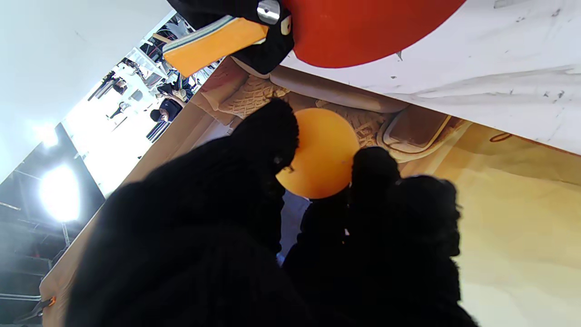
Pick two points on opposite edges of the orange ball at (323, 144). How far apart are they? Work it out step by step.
True size ≈ 4.2 cm
Endpoints: (308, 197), (333, 111)
Size in pixels = √((333 − 308)² + (197 − 111)²) = 90 px
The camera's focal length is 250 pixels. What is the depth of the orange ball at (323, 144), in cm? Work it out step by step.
Distance = focal length × true size ÷ size in pixels = 250 × 4.2 ÷ 90 = 11.7 cm
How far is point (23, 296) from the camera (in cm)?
253.3
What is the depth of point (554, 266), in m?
0.340
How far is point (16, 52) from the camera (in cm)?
81.2
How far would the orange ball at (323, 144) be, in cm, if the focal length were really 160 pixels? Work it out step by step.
Distance = focal length × true size ÷ size in pixels = 160 × 4.2 ÷ 90 = 7.5 cm
